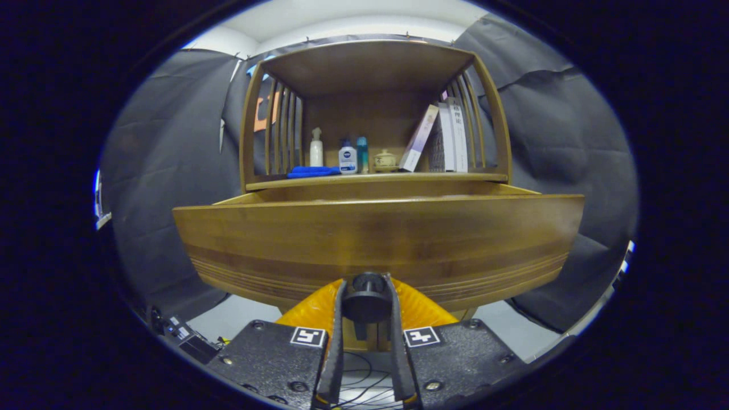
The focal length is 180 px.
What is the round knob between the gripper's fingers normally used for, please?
Pulling or pushing the drawer
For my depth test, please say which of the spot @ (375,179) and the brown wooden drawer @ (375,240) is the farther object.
the spot @ (375,179)
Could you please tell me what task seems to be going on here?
The gripper seems to be opening or closing a wooden drawer by its knob.
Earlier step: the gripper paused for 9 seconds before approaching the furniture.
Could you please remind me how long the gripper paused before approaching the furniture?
9 seconds
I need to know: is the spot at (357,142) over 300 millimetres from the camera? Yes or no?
yes
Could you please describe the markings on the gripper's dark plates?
Each plate has a square black-and-white marker on it.
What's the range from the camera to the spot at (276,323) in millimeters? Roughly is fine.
63 millimetres
